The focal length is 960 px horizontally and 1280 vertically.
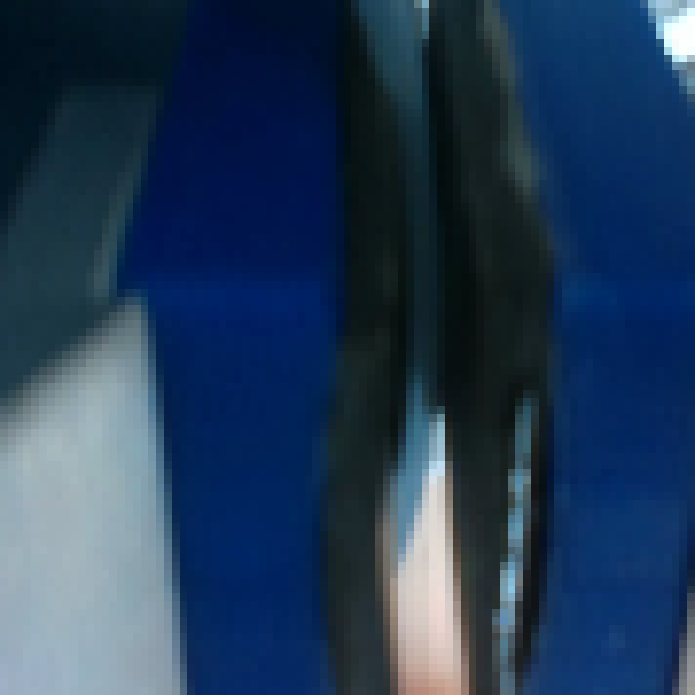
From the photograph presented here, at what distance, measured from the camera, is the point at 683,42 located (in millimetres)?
316

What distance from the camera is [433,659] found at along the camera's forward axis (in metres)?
0.393

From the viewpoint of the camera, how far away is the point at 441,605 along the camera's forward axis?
1.261 feet

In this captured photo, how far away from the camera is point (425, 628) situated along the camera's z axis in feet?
1.272

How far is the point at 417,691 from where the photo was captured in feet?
1.303
